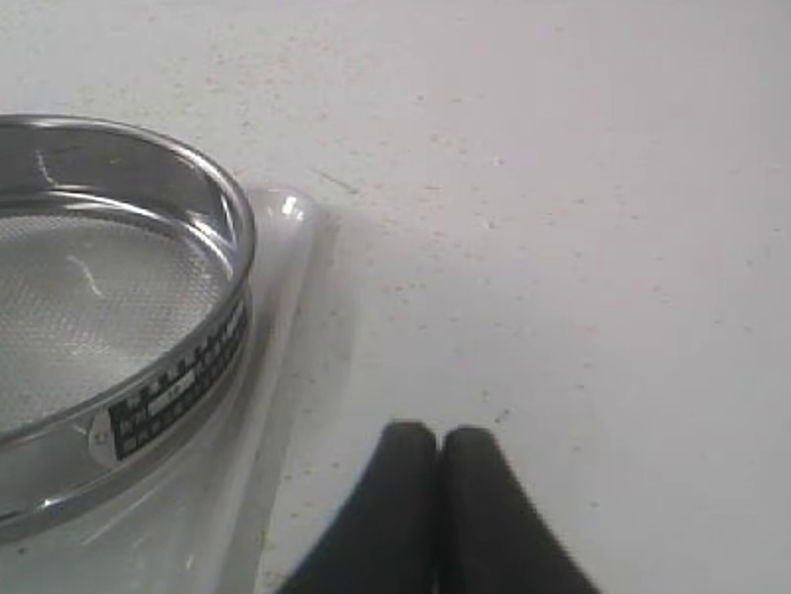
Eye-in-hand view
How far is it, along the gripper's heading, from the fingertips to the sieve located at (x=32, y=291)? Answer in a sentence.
To be level with the sieve located at (x=32, y=291), the gripper must still advance 295 mm.
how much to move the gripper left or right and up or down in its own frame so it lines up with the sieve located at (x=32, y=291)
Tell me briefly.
You'd move 175 mm to the left and 102 mm down.
